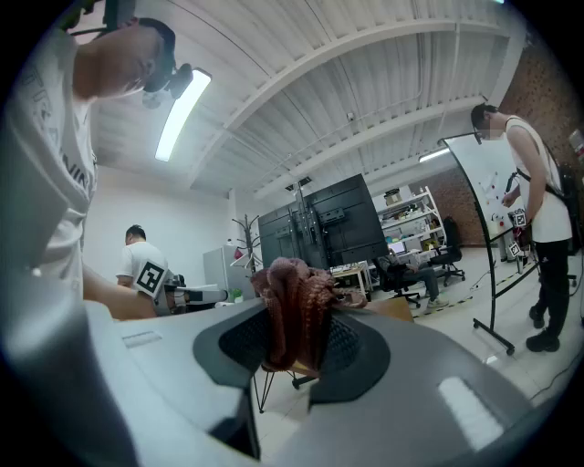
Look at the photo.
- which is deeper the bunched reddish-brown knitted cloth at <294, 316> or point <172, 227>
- point <172, 227>
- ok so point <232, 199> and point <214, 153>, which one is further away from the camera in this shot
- point <232, 199>
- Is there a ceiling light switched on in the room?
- Yes, it is lit.
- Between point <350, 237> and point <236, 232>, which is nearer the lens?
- point <350, 237>
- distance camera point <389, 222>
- 2.95 m
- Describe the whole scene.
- A gripper holds a bunched, reddish-brown item in a bright workshop or office with a white ribbed ceiling. Several people are around the room, including one close by on the left and one standing beside a whiteboard on the right. A large black screen on a stand, shelves and office chairs are in the background.
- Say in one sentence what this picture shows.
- A wide-angle view from a gripper shows it holding a crumpled reddish-brown item in a workspace with several people and office furniture.
